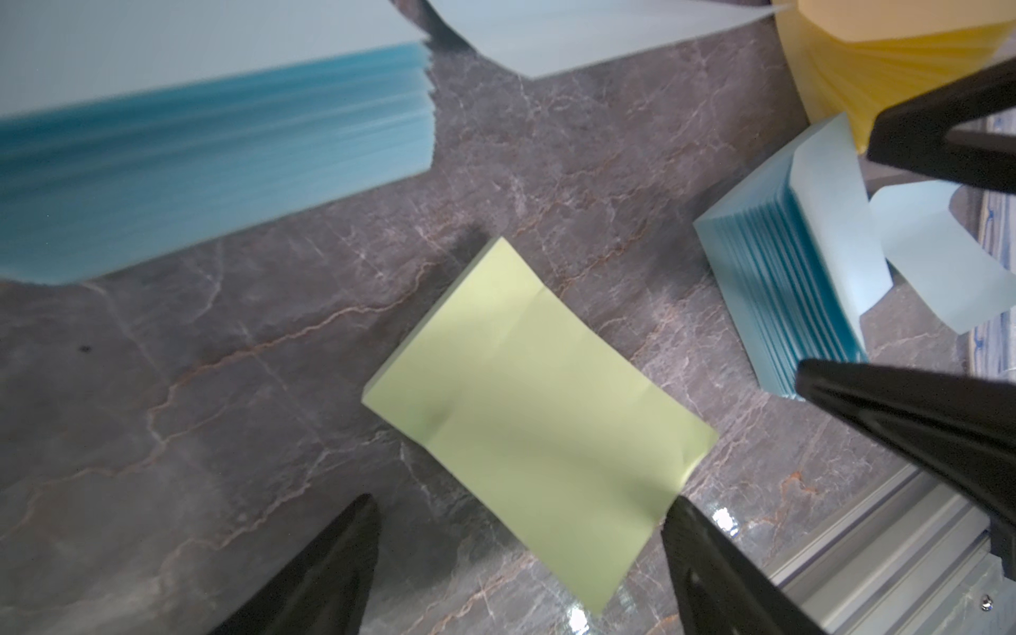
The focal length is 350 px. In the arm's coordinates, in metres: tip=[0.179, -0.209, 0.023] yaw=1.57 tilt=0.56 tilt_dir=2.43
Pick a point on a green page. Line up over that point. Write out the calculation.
Green page: pixel (531, 360)
Where the gripper would land: (497, 487)
Offset right in the picture ≈ 0.003 m
Offset up in the picture ≈ 0.039 m
Picture right, in the arm's axes = (cos(yaw), sin(yaw)) = (cos(1.57), sin(1.57)) = (0.001, 1.000)
Picture up, in the arm's axes = (-sin(yaw), cos(yaw)) = (-1.000, 0.001)
Move = offset right × picture right + offset up × picture up = 0.003 × (0.001, 1.000) + 0.039 × (-1.000, 0.001) = (-0.039, 0.003) m
New position = tip + move = (0.179, -0.209) + (-0.039, 0.003) = (0.140, -0.206) m
Distance to move = √((-0.039)² + 0.003²) = 0.039 m
Lined up before the move (within 0.02 m)? 0.039 ≥ 0.02, so no
